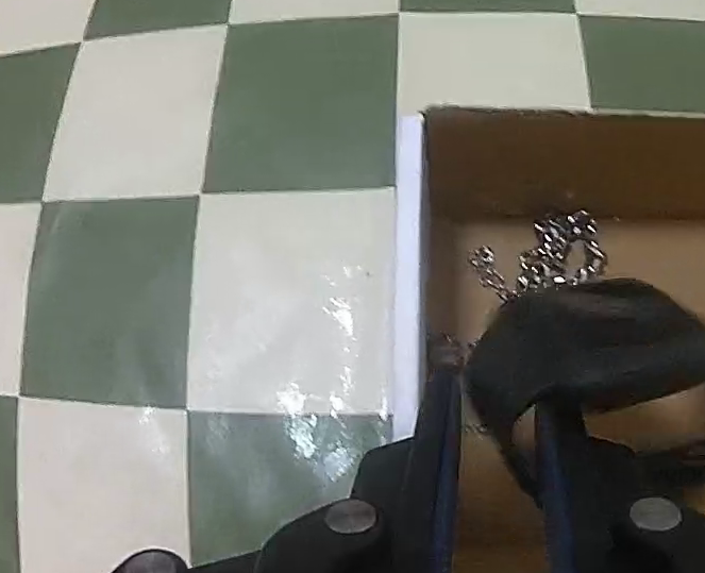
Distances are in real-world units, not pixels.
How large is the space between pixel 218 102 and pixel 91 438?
14.1 cm

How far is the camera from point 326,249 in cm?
23.4

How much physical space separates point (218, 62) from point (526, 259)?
0.15 m

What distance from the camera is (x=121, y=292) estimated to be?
0.24 meters

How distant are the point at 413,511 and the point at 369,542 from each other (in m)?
0.01

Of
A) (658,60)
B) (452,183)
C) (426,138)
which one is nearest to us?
(426,138)

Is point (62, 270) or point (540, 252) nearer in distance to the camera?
point (540, 252)

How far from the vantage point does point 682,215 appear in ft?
0.70

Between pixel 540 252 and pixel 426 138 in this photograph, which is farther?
pixel 540 252

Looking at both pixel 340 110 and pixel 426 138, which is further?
pixel 340 110

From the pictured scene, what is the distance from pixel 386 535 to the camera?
79 mm

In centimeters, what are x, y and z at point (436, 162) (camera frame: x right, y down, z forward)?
(2.4, -3.7, 18.9)

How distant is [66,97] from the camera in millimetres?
269

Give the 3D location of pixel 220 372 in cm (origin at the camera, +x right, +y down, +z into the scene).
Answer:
(-4.7, 3.1, 22.8)

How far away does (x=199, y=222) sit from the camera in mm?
244

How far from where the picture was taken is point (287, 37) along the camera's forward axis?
261 mm

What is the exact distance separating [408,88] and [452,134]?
0.267 ft

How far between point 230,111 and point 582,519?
0.22 meters

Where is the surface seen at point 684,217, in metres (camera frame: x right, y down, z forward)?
(0.120, -0.024, 0.215)

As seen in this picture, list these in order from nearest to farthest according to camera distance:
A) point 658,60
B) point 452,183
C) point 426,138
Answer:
point 426,138 → point 452,183 → point 658,60

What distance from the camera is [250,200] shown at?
0.24 m

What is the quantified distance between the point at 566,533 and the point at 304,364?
155mm

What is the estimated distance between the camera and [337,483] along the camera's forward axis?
214 mm
